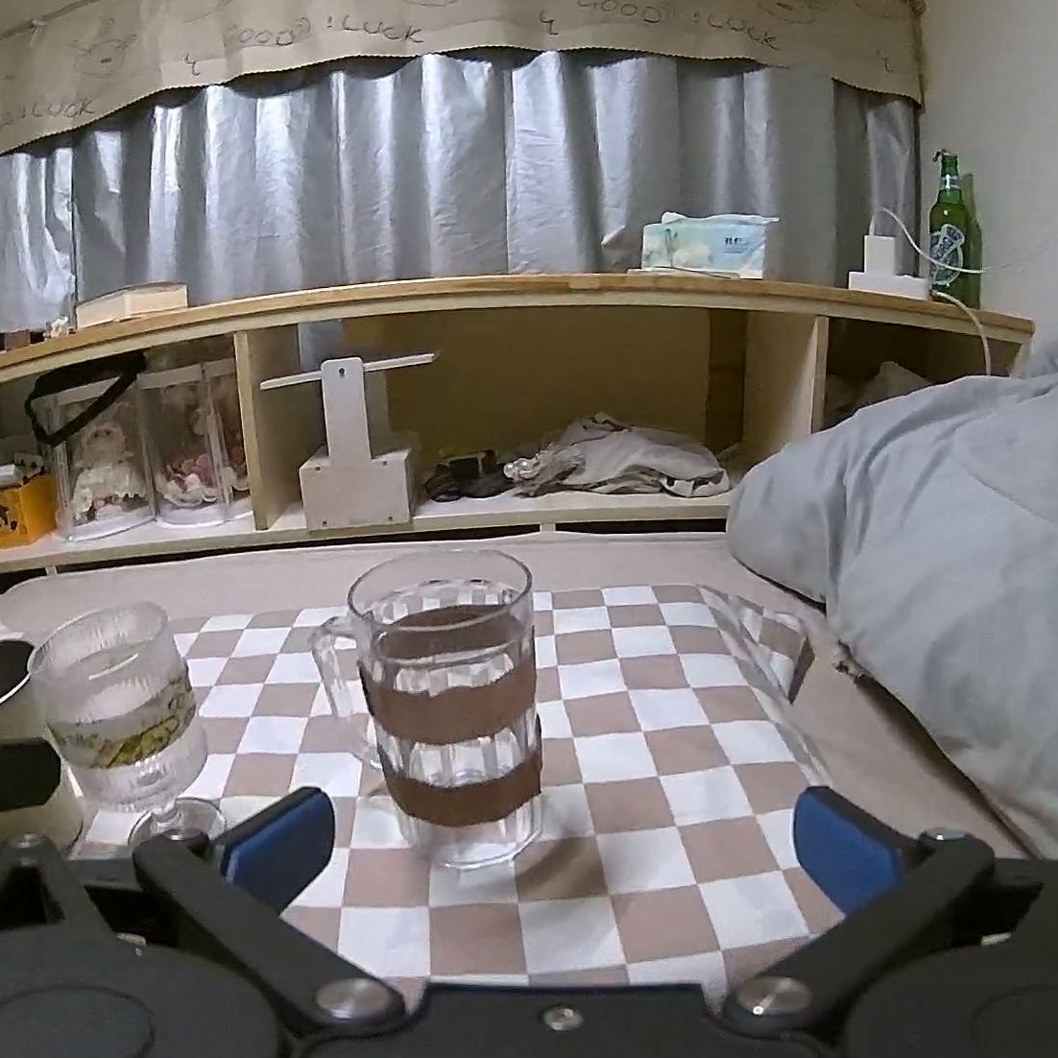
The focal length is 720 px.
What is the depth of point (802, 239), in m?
0.984
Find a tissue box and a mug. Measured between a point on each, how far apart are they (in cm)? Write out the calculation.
Tissue box: pixel (737, 246), depth ≈ 80.9 cm
Mug: pixel (439, 627), depth ≈ 26.1 cm
Difference across the image ≈ 54.2 cm
Depth difference = 80.9 - 26.1 = 54.8 cm
Total distance = √(difference across the image² + depth difference²) = √(54.2² + 54.8²) = 77.1 cm
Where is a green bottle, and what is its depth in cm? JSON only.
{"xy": [950, 228], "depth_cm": 84.4}
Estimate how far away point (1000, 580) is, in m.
0.421
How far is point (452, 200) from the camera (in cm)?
92.4
